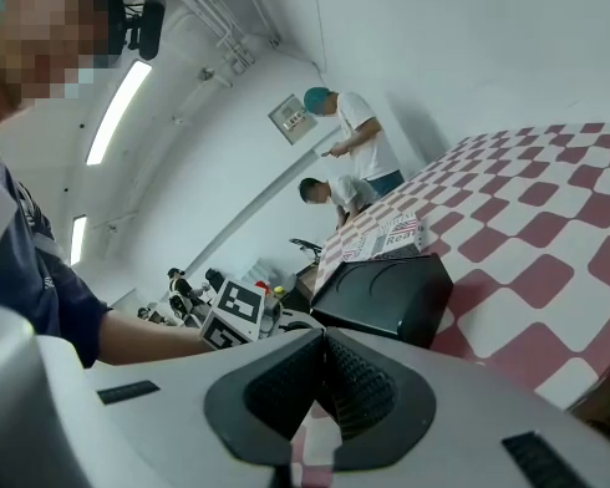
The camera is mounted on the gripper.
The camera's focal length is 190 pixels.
I'd like the distance from the camera to the spot at (166, 299).

~4.01 m

I'd like the distance from the camera to the spot at (230, 127).

~2.44 m

I'd like the distance from the camera to the spot at (306, 237).

~2.96 m

